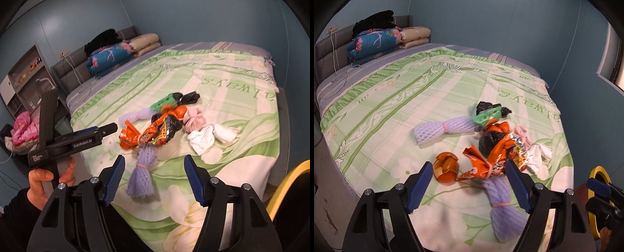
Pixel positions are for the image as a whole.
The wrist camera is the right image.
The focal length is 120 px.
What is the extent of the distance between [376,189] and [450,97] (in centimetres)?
37.1

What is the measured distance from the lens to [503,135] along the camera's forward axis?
0.235 metres

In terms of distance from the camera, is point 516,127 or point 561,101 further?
point 561,101

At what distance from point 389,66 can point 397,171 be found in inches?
30.96

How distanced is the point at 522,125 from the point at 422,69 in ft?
1.949

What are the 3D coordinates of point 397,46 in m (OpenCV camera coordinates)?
(-0.924, -1.094, 1.024)

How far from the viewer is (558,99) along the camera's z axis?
43.42 inches

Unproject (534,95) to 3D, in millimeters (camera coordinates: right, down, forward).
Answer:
(351, -195, 550)

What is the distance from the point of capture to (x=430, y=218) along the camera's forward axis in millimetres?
156

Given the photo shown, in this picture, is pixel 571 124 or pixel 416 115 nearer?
pixel 416 115

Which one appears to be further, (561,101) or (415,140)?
(561,101)

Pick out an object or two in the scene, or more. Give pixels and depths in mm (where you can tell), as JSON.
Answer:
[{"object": "orange snack wrapper", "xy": [496, 157], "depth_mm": 203}, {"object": "green wrapper", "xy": [487, 117], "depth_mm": 278}, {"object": "green bedspread", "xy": [391, 101], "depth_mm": 356}, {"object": "yellow-rimmed bin", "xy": [591, 220]}, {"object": "orange peel", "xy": [446, 169], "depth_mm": 205}]

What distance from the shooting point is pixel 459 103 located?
401 mm

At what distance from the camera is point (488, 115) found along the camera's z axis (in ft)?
0.914

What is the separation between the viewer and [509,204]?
161 millimetres

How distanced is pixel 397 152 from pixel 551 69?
1.845m

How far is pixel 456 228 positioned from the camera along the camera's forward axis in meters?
0.149

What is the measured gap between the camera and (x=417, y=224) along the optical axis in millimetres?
142
